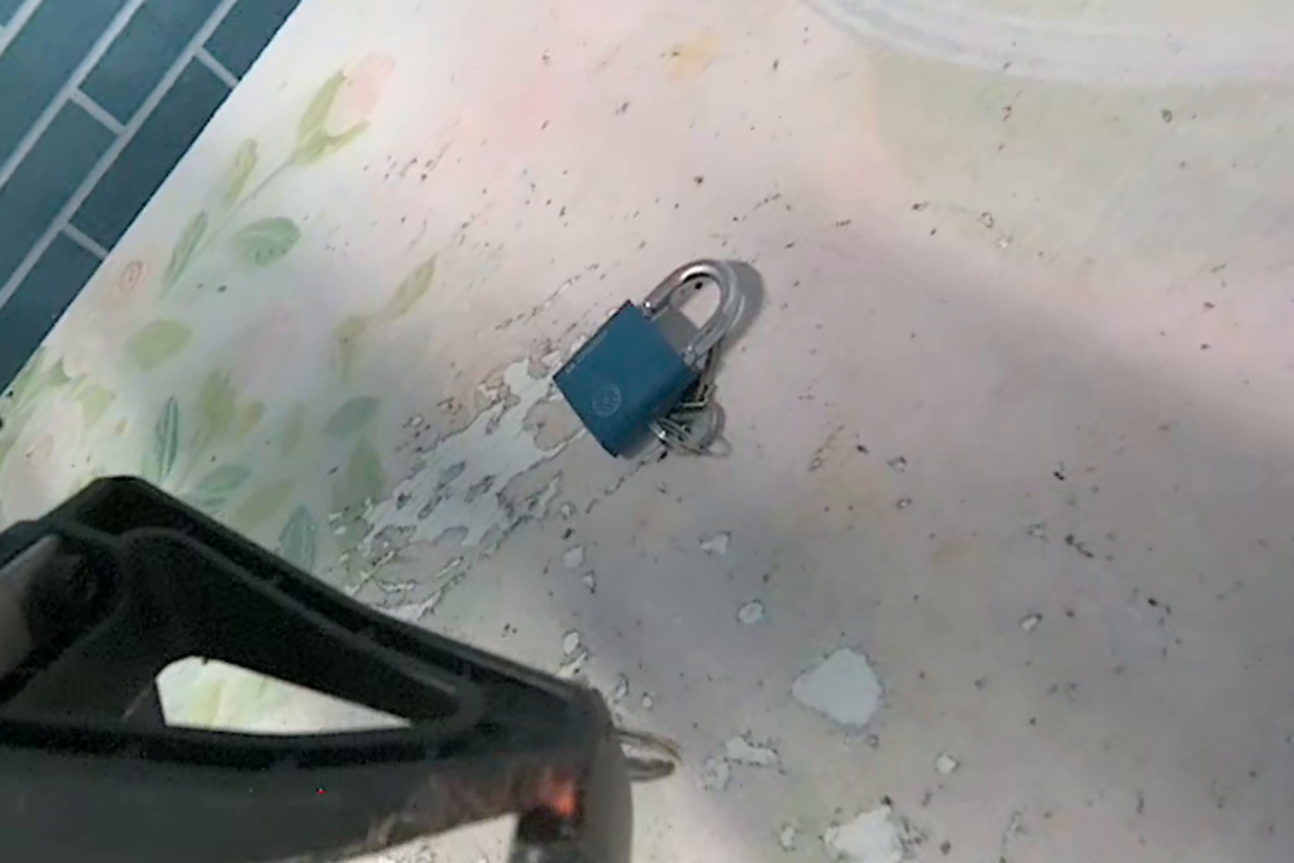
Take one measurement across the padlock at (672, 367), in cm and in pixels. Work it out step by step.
Real size ≈ 6.2 cm
Edge pixels: (599, 441), (748, 292)
Size in the image = sqrt((748 - 599)^2 + (441 - 292)^2) = 211 px
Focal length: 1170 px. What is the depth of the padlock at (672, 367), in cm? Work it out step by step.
Distance from the camera = focal length * real size / size in the image = 1170 * 6.2 / 211 = 34.4 cm
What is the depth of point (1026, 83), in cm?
33.2
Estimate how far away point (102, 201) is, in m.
0.70
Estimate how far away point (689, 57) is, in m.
0.42
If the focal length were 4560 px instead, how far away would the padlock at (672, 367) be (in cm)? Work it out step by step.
Distance from the camera = focal length * real size / size in the image = 4560 * 6.2 / 211 = 134.0 cm
